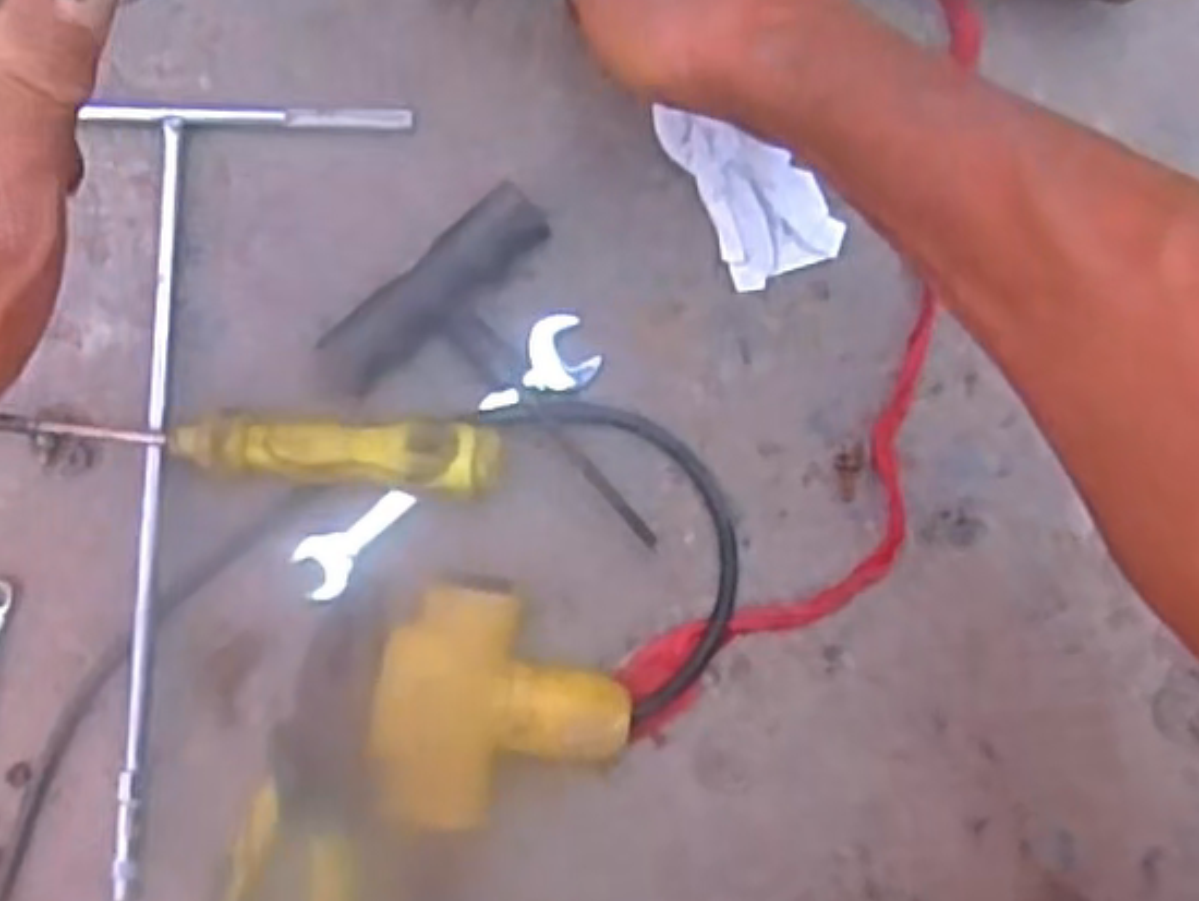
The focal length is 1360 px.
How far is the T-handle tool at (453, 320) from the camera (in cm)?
50.2
